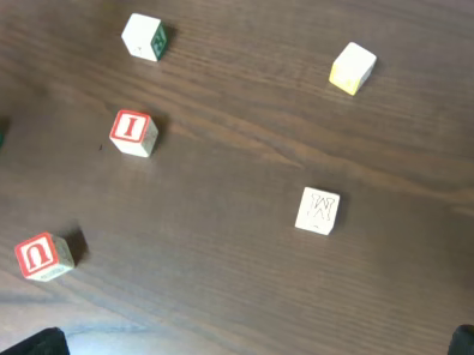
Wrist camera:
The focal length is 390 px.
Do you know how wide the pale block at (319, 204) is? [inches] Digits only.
1.2
